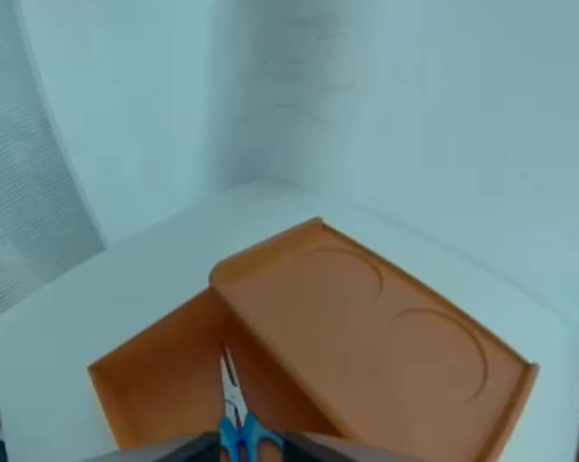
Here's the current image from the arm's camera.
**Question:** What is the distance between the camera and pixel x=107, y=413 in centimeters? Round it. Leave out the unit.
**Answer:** 12

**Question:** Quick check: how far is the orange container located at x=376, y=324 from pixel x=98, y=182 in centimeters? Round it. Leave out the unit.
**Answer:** 120

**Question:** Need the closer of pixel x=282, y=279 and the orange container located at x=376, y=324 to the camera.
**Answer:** orange container located at x=376, y=324

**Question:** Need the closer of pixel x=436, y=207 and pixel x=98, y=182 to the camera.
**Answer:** pixel x=436, y=207

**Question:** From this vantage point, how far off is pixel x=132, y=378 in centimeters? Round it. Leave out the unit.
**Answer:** 18

